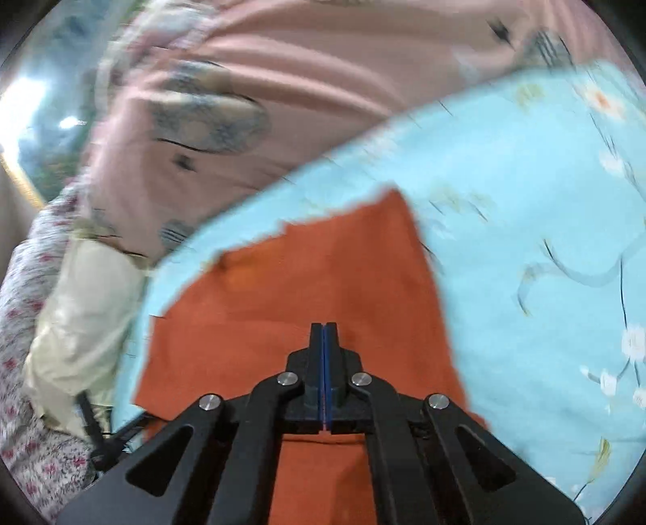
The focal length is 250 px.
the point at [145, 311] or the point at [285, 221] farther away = point at [145, 311]
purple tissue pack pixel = Not visible
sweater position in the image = [283, 291]
